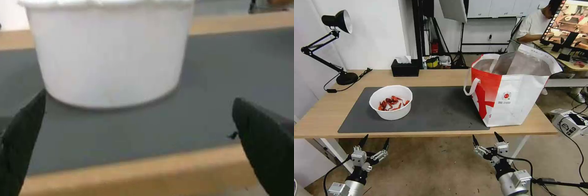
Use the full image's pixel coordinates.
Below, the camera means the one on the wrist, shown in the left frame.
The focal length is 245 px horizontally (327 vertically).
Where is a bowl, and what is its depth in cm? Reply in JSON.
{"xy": [110, 50], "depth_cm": 24.3}
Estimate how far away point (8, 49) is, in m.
0.551
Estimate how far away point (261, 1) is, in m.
2.052
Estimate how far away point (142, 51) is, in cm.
25.1
